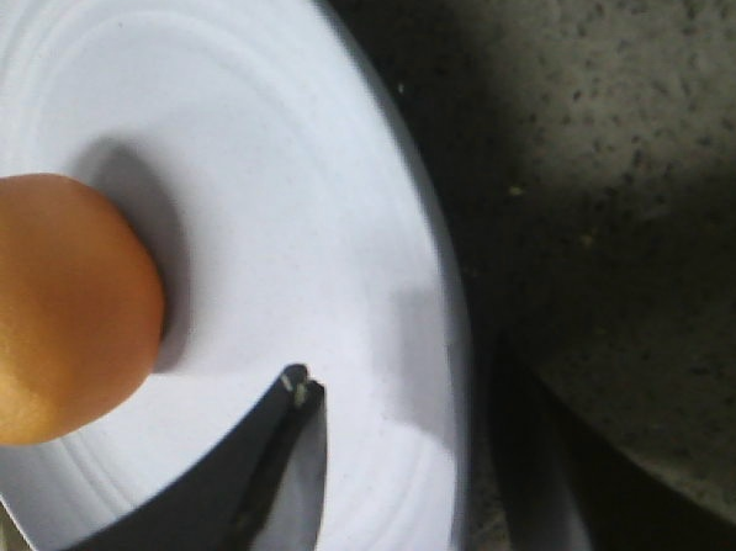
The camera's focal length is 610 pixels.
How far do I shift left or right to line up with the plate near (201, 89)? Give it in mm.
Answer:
left by 51 mm
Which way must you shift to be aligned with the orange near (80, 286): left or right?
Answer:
left
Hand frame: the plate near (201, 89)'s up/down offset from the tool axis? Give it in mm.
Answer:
up by 53 mm
